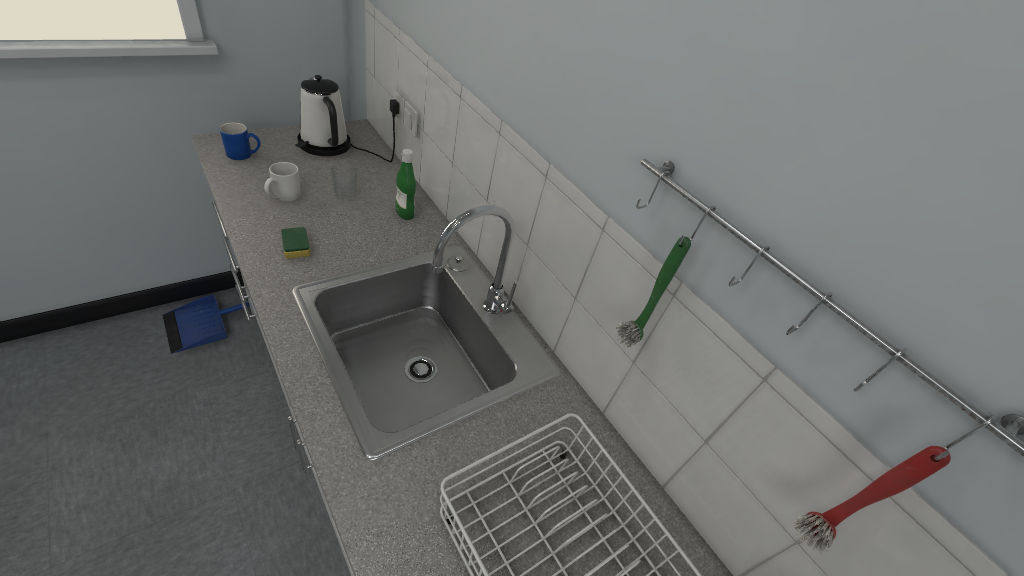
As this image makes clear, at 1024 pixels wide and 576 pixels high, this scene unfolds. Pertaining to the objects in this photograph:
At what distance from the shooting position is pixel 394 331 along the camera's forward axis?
143.0cm

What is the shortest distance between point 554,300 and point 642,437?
0.375m

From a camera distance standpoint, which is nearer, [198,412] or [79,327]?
[198,412]

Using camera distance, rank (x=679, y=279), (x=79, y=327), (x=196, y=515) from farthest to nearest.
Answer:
(x=79, y=327)
(x=196, y=515)
(x=679, y=279)

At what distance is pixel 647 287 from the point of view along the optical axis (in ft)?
3.048

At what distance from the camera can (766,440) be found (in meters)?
0.799

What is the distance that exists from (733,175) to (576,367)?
620mm

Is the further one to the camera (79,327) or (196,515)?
(79,327)

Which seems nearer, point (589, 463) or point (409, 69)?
point (589, 463)

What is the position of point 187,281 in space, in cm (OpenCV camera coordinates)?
(-149.1, -3.0, 221.8)

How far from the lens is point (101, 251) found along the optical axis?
1.935 meters

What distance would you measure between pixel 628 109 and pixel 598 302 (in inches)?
15.91

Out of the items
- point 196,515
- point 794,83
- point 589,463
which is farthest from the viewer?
point 196,515

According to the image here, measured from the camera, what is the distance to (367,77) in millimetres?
1832

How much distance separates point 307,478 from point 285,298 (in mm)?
912

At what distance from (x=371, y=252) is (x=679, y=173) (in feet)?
3.007

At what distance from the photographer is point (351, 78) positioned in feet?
6.548

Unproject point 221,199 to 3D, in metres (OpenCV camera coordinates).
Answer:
(-0.870, -0.265, 1.445)

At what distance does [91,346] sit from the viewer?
200.8cm

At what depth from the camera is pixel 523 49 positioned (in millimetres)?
1052

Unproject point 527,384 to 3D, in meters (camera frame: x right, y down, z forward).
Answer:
(0.038, 0.235, 1.173)

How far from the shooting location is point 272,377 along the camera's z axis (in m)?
2.065

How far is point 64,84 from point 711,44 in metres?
1.930
